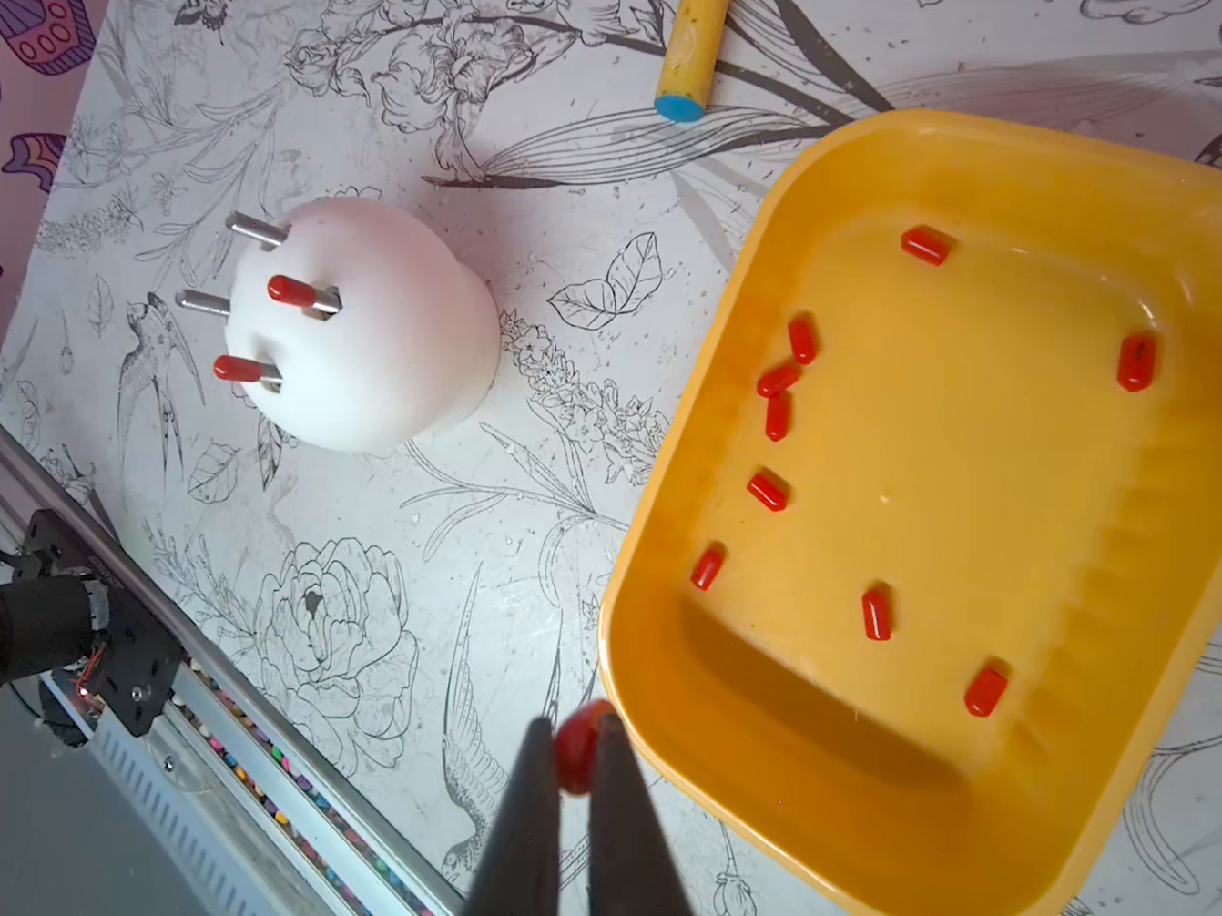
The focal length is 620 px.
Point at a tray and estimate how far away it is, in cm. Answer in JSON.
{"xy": [1052, 507], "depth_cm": 24.2}
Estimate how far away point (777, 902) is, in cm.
27.3
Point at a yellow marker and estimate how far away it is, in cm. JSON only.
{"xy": [693, 47], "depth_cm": 29.1}
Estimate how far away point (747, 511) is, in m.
0.288
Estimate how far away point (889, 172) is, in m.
0.245
